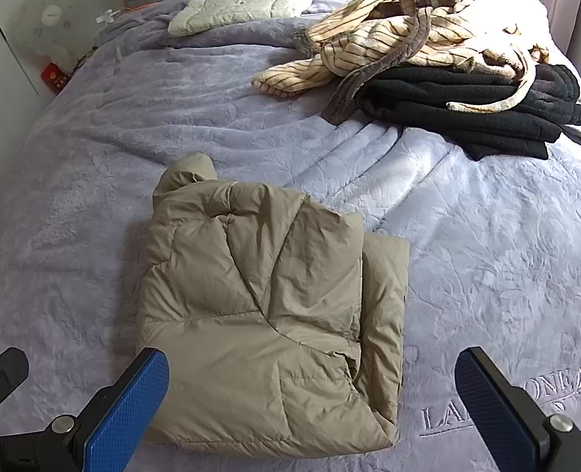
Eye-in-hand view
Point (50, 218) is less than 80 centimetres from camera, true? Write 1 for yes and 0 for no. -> 1
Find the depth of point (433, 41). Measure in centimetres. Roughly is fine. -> 46 centimetres
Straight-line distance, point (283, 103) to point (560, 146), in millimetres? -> 524 millimetres
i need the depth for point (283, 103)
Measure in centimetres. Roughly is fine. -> 62 centimetres
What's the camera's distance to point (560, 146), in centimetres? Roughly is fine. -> 44 centimetres
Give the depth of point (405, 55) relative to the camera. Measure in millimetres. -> 454 millimetres
